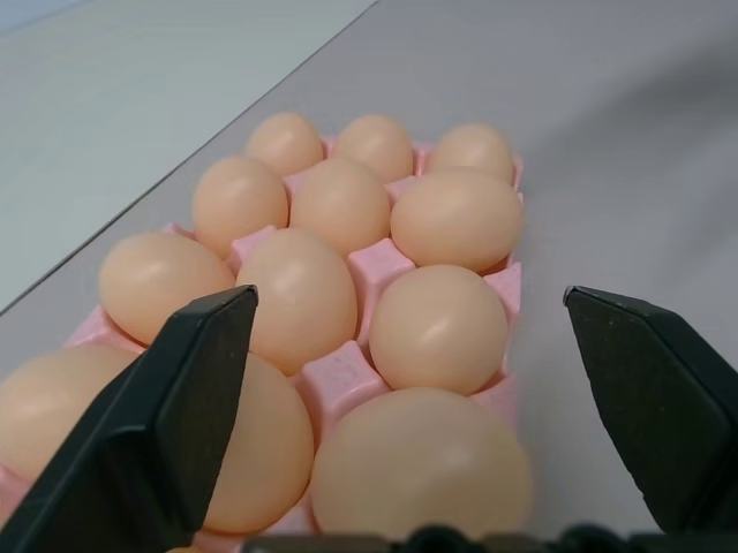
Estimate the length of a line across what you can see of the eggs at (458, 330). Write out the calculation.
Physical size ≈ 3.8 cm
Opposite edges: (372, 322), (507, 335)
Size in the image = √((507 - 372)² + (335 - 322)²) = 136 px
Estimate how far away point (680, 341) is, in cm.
7.1
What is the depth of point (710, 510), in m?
0.06
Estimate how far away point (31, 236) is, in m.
0.23
